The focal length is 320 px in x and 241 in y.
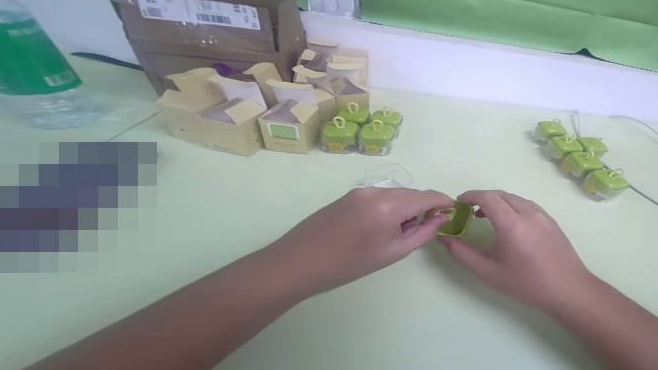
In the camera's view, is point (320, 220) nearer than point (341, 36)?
Yes

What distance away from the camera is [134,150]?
0.482m

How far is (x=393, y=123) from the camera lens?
18.33 inches

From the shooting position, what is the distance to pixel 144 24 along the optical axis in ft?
1.552

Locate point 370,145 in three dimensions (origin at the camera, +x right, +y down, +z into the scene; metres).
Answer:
(0.049, -0.067, 0.456)

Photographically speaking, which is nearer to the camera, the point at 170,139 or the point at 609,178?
the point at 609,178

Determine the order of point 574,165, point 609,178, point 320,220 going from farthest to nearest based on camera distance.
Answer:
point 574,165, point 609,178, point 320,220

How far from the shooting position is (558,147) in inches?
16.13

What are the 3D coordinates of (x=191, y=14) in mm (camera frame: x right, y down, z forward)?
(-167, -279, 447)

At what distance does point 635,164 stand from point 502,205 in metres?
0.410

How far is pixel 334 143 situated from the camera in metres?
0.463

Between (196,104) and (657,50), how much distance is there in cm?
88.6

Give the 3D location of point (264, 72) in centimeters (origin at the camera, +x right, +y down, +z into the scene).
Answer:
(-8.5, -19.1, 45.3)

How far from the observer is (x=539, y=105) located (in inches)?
21.32

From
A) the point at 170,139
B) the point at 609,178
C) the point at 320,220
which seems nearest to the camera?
the point at 320,220

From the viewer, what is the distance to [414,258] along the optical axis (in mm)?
339

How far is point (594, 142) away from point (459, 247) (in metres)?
0.337

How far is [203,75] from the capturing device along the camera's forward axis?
16.72 inches

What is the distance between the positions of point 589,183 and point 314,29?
601 mm

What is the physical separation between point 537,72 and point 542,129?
186 millimetres

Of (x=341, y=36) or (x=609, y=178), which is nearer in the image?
(x=609, y=178)

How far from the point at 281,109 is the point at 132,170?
0.177 m

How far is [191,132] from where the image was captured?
0.497 metres
